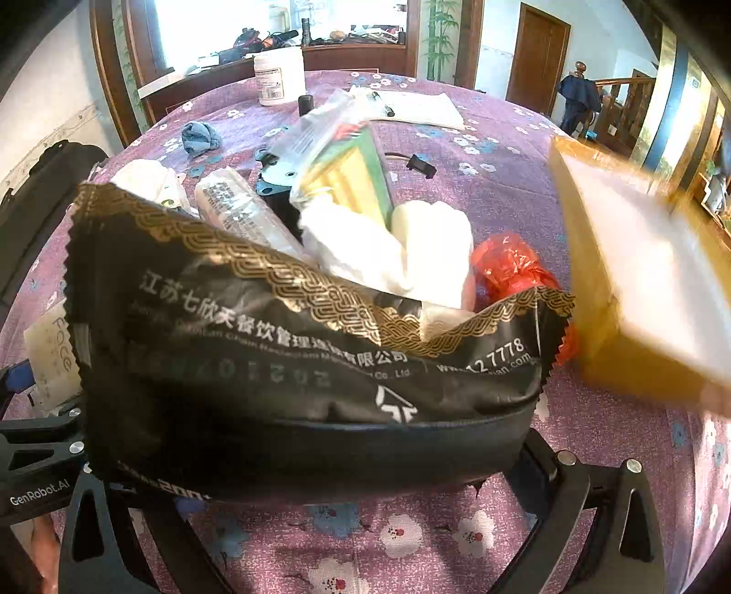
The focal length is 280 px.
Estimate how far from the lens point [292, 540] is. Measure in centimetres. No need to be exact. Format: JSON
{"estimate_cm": 8}
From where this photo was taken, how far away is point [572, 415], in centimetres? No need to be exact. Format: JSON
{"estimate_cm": 10}
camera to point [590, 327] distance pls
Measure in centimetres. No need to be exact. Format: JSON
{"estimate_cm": 9}
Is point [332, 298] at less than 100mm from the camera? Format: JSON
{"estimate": true}
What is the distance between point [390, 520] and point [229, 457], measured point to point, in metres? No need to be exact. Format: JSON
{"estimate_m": 0.08}
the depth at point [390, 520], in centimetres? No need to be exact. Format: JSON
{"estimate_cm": 9}
